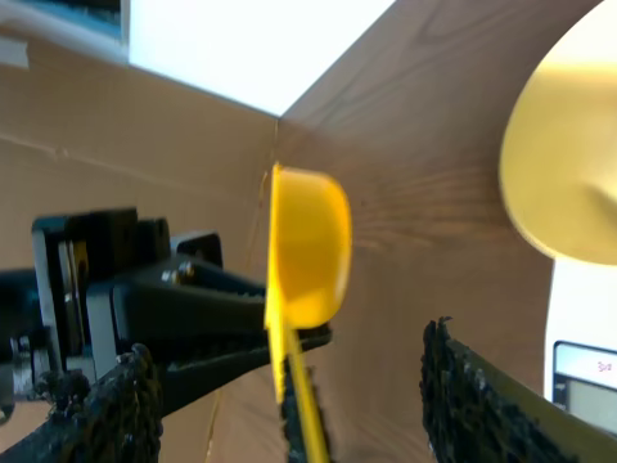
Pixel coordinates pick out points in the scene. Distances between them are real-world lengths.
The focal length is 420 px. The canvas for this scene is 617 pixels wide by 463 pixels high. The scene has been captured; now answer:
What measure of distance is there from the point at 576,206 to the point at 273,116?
32.10 inches

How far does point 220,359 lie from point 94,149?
78.6cm

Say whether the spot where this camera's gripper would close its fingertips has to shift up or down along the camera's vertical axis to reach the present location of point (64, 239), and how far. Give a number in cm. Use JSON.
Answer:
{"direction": "up", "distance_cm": 3.1}

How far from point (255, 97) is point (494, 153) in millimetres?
654

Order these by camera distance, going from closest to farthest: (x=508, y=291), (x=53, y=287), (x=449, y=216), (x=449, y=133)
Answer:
1. (x=53, y=287)
2. (x=508, y=291)
3. (x=449, y=216)
4. (x=449, y=133)

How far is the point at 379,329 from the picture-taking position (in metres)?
0.414

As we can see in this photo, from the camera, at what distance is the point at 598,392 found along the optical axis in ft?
0.694

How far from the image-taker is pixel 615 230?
7.75 inches

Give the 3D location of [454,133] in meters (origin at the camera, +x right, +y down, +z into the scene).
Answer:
(0.132, -0.090, 0.390)

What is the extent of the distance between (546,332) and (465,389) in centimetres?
19.6

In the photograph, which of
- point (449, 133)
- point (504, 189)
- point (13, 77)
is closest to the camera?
point (504, 189)

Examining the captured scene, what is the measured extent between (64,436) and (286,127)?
0.877 metres

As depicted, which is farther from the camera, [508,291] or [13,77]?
[13,77]

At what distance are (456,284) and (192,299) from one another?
0.252m

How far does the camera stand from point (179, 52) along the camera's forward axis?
0.772 meters

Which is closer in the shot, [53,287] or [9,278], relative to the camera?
[53,287]

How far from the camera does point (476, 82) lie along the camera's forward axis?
38.0 centimetres

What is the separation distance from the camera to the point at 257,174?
92.4cm

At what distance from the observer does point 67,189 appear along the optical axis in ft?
2.516

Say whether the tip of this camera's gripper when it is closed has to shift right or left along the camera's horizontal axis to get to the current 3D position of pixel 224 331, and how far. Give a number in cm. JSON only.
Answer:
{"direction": "left", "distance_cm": 2.2}

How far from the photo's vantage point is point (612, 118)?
21.0cm

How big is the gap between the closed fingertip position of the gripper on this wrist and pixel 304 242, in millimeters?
55

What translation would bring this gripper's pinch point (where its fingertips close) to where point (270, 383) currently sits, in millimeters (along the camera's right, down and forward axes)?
(-49, 193, 527)

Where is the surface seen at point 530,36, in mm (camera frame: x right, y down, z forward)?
(172, -152, 337)

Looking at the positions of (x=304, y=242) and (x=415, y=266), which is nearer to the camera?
(x=304, y=242)

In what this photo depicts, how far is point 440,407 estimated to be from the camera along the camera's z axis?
0.075 metres

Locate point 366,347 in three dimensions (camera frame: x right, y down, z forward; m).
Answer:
(0.058, 0.117, 0.426)
